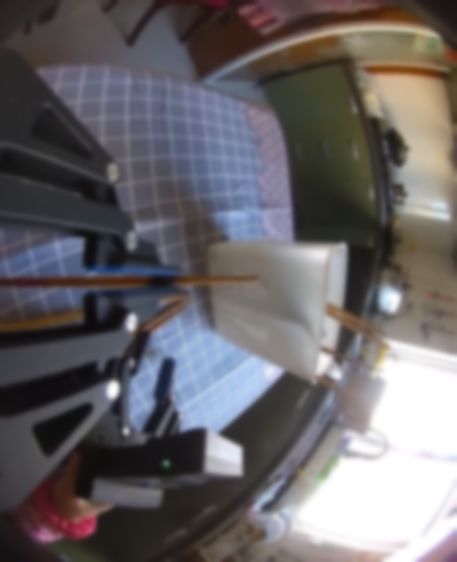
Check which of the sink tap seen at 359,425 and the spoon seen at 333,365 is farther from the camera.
The farther one is the sink tap.

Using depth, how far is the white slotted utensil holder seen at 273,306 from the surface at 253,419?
It comes to 28.7 inches.

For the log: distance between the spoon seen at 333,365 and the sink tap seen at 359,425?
~41.4 inches

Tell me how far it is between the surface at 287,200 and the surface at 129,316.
roughly 15.2 inches

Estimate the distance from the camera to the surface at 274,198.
I'd estimate 14.1 inches.

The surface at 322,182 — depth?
It's roughly 57.0 inches from the lens.

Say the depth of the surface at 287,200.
That's 15.3 inches.

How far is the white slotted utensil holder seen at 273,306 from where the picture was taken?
It's roughly 8.3 inches from the lens.

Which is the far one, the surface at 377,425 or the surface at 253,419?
The more distant is the surface at 377,425.

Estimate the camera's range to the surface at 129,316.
The camera is 3.1 inches from the surface at 129,316.

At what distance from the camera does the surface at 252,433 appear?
About 26.2 inches from the camera.

